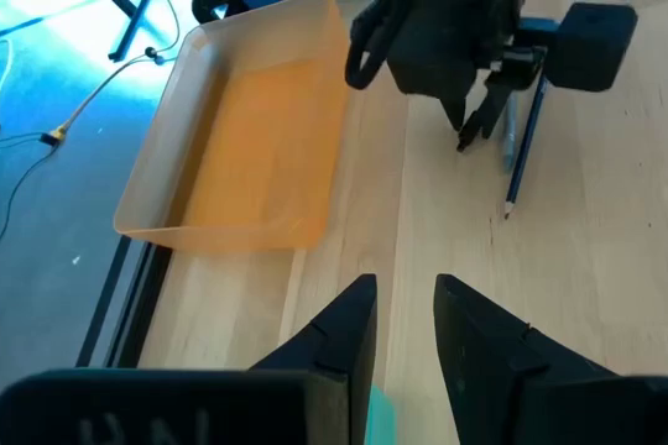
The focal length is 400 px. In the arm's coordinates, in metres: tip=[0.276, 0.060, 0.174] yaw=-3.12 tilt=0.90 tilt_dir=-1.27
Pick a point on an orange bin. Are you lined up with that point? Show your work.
Orange bin: at (228, 187)
Spot straight below the gripper: (482, 384)
Error right in the picture ≈ -0.234 m
Error up in the picture ≈ 0.204 m
Picture right, in the arm's axes = (cos(yaw), sin(yaw)) = (cos(-3.12), sin(-3.12)) = (-1.000, -0.022)
Picture up, in the arm's axes = (-sin(yaw), cos(yaw)) = (0.022, -1.000)
Move = error right × picture right + error up × picture up = -0.234 × (-1.000, -0.022) + 0.204 × (0.022, -1.000) = (0.238, -0.199) m
New position = tip + move = (0.276, 0.060) + (0.238, -0.199) = (0.514, -0.139) m
Distance to move = √(0.238² + (-0.199)²) = 0.310 m
Lined up (within 0.02 m)? 0.310 ≥ 0.02, so no
